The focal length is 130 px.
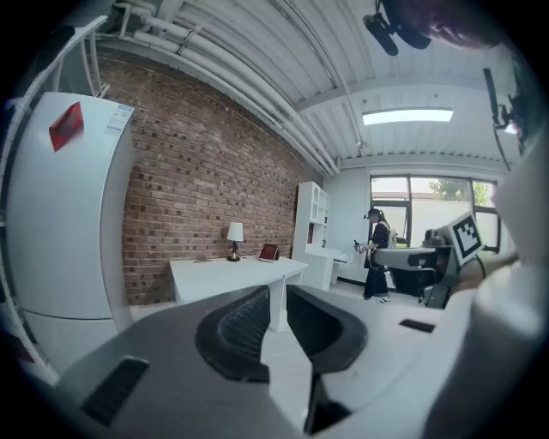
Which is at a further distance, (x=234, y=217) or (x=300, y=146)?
(x=300, y=146)

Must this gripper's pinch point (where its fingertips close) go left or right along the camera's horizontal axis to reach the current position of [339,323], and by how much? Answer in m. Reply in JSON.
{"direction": "right", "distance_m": 0.022}

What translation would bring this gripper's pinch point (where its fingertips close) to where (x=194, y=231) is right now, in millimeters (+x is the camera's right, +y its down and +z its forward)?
(-728, 54, 912)

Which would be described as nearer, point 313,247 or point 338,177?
point 313,247

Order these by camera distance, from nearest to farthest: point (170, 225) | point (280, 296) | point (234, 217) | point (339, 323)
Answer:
point (339, 323) < point (170, 225) < point (280, 296) < point (234, 217)

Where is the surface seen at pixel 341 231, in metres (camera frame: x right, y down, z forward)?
(1.438, 0.267, 2.637)

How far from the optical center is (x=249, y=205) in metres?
1.467

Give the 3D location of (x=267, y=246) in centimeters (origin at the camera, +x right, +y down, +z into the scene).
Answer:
(-9.9, 30.0, 142.0)

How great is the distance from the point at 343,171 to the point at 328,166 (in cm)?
50.8

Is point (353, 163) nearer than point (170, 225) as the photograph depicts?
No

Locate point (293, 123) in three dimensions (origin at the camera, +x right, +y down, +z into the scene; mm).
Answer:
(269, -1460, 1685)

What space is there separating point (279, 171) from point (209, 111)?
45.71 inches

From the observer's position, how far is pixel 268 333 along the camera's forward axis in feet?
3.477

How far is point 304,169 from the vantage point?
2.350m

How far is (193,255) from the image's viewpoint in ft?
3.336

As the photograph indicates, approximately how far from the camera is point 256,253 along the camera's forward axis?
62.65 inches

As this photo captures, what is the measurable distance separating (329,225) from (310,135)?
6.379 ft

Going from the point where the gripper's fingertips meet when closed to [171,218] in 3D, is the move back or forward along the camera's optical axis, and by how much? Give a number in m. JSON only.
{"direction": "forward", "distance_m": 0.761}

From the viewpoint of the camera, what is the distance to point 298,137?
1.851m

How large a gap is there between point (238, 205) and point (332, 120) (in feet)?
6.494

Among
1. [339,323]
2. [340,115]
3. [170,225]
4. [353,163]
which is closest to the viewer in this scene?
[339,323]

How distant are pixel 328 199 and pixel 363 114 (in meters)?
1.719

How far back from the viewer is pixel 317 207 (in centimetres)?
213.1

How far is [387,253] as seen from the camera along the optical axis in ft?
0.620

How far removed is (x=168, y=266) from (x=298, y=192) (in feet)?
6.465

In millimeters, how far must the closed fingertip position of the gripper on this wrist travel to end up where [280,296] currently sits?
1223

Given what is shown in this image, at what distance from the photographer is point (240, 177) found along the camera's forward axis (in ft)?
4.437
